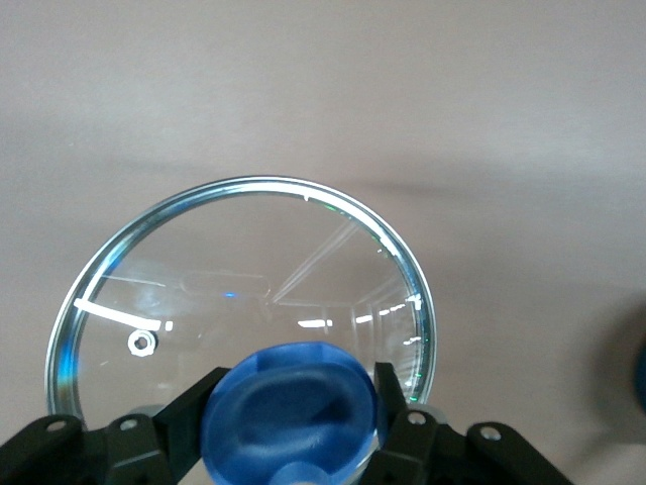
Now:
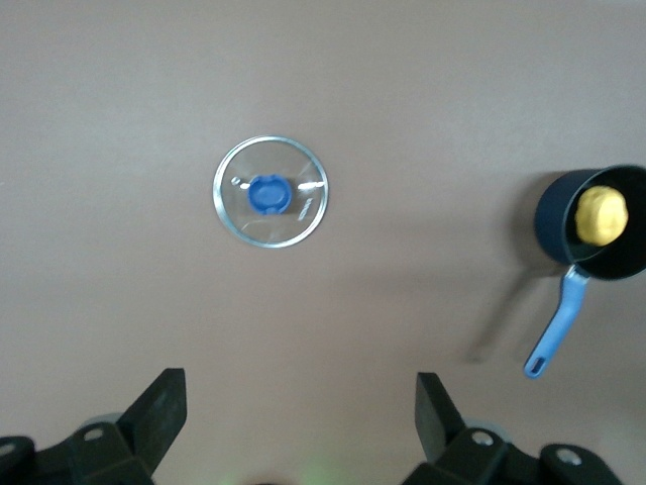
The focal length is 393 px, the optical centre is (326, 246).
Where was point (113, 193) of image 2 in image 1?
out of view
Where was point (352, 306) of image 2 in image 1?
hidden
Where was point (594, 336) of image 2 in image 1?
out of view
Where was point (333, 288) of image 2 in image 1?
hidden
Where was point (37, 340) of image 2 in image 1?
out of view
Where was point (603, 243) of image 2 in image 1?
out of view
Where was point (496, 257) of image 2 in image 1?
[560, 410]
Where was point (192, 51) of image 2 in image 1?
[90, 41]
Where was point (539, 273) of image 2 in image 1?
[626, 440]
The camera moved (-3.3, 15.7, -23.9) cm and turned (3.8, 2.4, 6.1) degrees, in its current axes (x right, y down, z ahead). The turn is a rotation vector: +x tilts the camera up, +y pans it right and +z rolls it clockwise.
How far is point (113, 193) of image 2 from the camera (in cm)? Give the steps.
Match in image 1: out of view, so can't triangulate
Depth ≈ 59.7 cm
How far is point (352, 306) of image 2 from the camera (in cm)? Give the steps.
Match in image 1: hidden, so can't triangulate
Depth ≈ 65.1 cm
